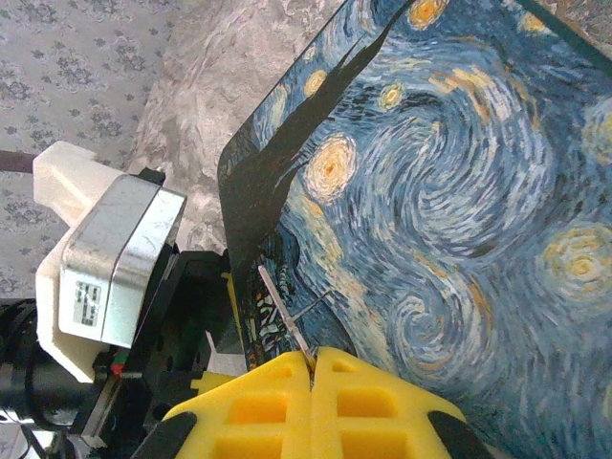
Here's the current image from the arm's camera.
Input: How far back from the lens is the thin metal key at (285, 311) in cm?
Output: 11.9 cm
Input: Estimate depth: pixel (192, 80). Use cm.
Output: 45.5 cm
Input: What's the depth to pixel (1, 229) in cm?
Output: 55.3 cm
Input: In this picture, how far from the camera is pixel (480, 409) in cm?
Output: 7.4 cm
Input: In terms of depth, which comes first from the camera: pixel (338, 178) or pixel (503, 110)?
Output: pixel (503, 110)
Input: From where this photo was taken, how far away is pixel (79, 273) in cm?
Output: 10.3 cm
